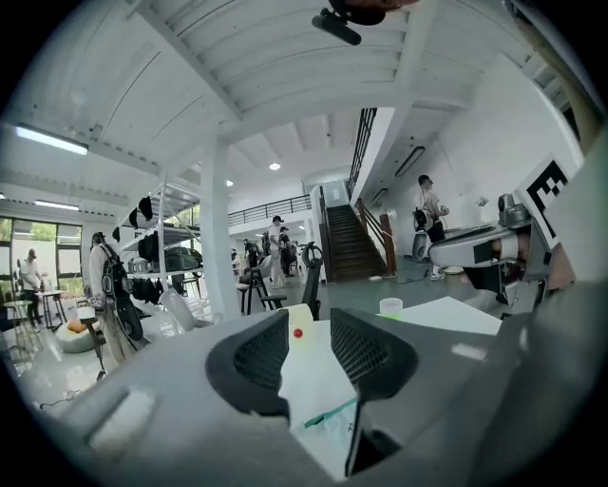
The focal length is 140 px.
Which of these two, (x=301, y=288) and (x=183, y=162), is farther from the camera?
(x=301, y=288)

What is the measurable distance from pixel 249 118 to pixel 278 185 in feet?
16.158

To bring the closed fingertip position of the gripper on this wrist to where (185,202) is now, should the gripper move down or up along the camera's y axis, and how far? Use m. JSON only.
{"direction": "up", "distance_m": 0.503}

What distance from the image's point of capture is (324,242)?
9.738ft

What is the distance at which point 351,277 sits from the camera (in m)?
3.053

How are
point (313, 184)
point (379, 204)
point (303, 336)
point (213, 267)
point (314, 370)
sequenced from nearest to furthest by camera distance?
1. point (314, 370)
2. point (303, 336)
3. point (213, 267)
4. point (379, 204)
5. point (313, 184)

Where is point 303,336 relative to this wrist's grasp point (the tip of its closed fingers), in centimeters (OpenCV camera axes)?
(-1.1, 26.4, 30.2)

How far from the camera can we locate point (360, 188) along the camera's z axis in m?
4.067

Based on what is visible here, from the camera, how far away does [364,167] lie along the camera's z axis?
3194 mm

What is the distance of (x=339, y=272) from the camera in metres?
3.265

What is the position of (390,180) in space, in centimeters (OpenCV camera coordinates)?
(263.8, -179.3, 379.8)

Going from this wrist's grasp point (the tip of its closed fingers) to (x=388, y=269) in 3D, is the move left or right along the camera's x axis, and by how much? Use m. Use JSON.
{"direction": "right", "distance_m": 1.725}

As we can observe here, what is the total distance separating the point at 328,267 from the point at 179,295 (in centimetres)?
252.5

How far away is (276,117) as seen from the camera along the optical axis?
1.323 metres

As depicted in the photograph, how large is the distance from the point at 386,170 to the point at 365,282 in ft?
9.423

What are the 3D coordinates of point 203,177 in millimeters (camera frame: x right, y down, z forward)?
(-1161, -710, 1373)

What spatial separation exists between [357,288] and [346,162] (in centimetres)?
538.3

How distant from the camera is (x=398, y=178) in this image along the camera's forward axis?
3.627 metres

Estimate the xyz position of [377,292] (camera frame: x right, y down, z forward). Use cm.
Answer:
(114.7, 84.3, 202.2)

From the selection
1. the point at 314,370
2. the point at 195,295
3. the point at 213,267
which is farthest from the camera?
the point at 195,295

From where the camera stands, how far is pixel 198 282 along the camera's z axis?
2.845 meters

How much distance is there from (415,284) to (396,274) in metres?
0.722

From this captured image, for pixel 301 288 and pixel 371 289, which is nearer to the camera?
pixel 371 289

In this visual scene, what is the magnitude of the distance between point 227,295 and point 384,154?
3304 millimetres

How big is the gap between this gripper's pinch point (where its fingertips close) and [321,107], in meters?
1.896

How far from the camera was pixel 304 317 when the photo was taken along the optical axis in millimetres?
446

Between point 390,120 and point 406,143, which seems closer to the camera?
point 390,120
